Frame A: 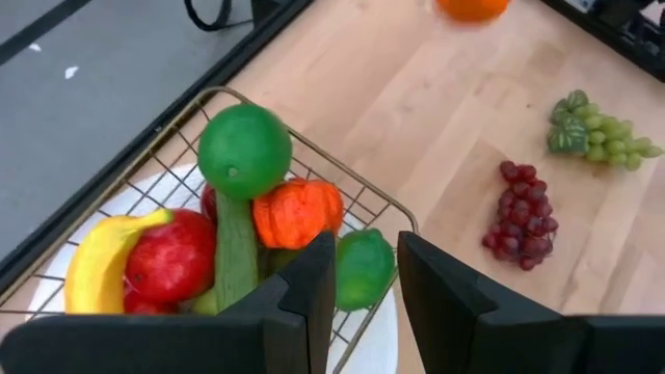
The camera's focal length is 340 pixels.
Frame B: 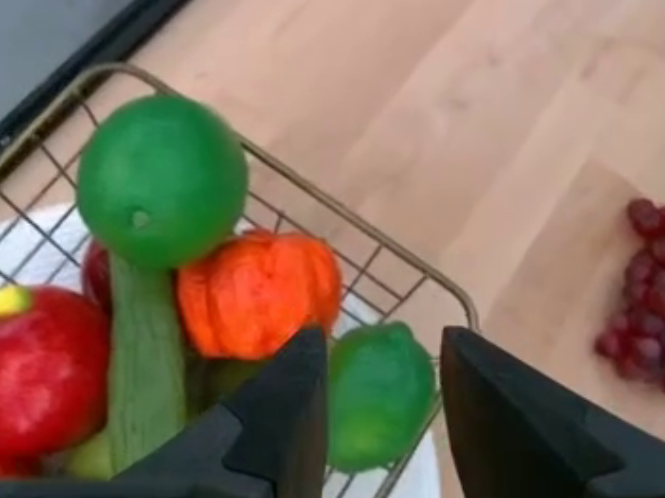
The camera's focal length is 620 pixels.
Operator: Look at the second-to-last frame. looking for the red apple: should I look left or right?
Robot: left
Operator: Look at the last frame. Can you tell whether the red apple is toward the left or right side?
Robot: left
